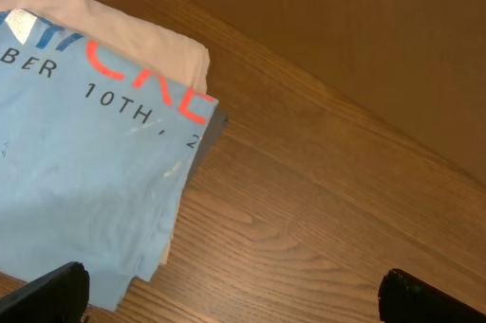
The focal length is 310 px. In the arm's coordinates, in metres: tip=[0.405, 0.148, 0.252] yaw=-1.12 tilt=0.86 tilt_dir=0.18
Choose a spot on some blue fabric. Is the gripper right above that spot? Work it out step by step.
Blue fabric: pixel (59, 174)
Where the gripper would land: (162, 284)
Error right in the image ≈ -0.102 m
Error up in the image ≈ 0.086 m
Image right, in the arm's axes = (cos(yaw), sin(yaw)) = (cos(-1.12), sin(-1.12)) = (0.436, -0.900)
Image up, in the arm's axes = (-sin(yaw), cos(yaw)) = (0.900, 0.436)
Move = error right * image right + error up * image up = -0.102 * (0.436, -0.900) + 0.086 * (0.900, 0.436) = (0.033, 0.129) m
Goal = tip + move = (0.405, 0.148) + (0.033, 0.129) = (0.438, 0.277) m
Distance to move = sqrt(0.033^2 + 0.129^2) = 0.133 m
Lined up (within 0.02 m)? 0.133 >= 0.02, so no
